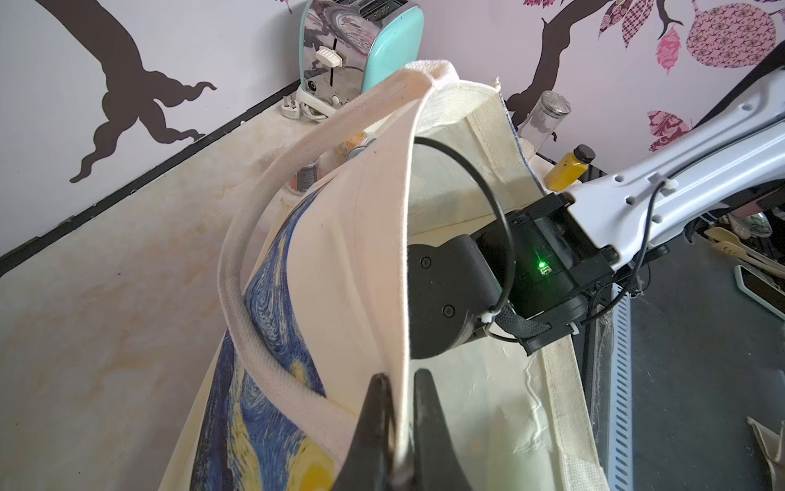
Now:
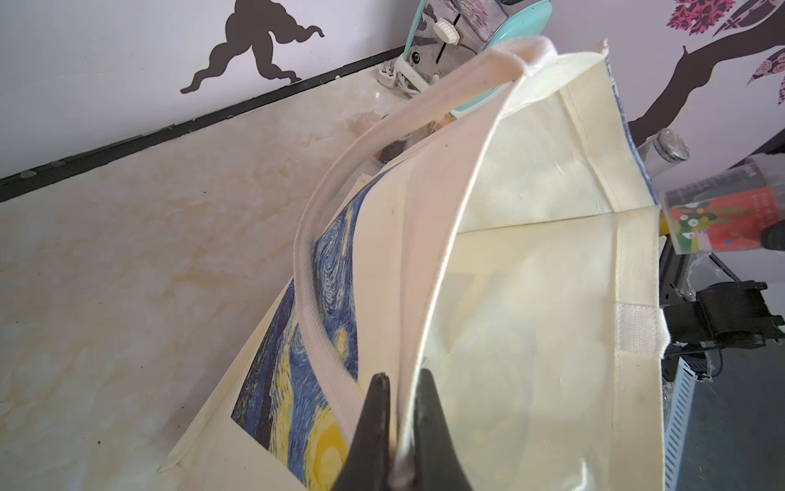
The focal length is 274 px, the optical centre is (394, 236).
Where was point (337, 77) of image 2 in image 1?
[242, 123]
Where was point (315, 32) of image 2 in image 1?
[206, 87]
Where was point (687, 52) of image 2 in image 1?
[546, 22]
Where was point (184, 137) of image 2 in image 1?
[85, 225]
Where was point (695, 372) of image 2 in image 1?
[629, 291]
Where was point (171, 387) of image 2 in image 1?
[116, 482]
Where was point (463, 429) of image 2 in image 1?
hidden
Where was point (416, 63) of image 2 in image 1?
[314, 90]
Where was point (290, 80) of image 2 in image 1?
[192, 138]
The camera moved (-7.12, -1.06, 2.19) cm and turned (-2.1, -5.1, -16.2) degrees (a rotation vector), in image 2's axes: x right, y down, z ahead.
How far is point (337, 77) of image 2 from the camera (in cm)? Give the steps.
Same point in image 1: (242, 123)
Lens distortion: small, but non-square pixels can throw off triangulation
Depth by eye ≈ 52.4 cm
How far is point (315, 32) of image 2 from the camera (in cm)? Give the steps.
Same point in image 1: (206, 87)
Lens distortion: small, but non-square pixels can throw off triangulation
Depth by eye ≈ 48.0 cm
